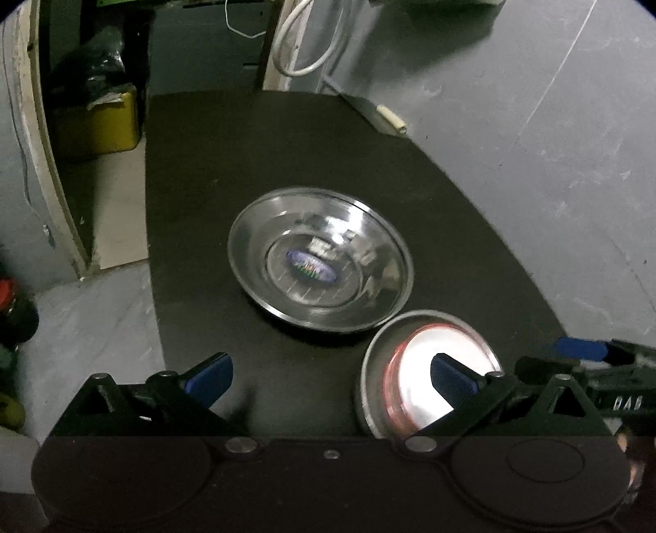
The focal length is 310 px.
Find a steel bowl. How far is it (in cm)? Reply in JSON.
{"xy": [414, 369], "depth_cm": 18.1}
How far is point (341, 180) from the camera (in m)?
0.39
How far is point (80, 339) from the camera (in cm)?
79.7
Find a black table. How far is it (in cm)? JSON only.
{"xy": [254, 164], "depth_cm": 36.4}
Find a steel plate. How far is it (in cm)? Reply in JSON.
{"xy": [320, 263], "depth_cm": 28.4}
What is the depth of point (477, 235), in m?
0.42
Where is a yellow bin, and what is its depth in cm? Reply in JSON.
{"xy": [99, 123], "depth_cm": 108.6}
